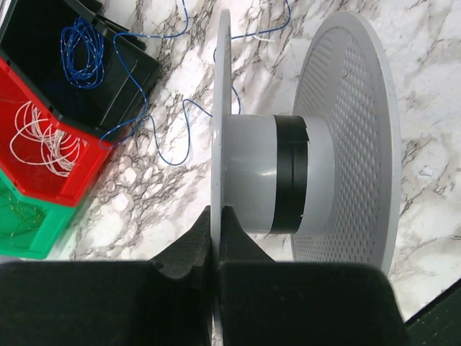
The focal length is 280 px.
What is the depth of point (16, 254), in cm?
42.0
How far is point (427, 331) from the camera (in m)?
0.281
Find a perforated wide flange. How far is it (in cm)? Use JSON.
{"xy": [346, 86], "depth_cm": 14.0}
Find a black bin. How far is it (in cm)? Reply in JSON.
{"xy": [34, 23], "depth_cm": 35.4}
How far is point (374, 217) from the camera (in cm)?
11.2
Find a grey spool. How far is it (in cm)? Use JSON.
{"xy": [341, 210], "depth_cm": 14.7}
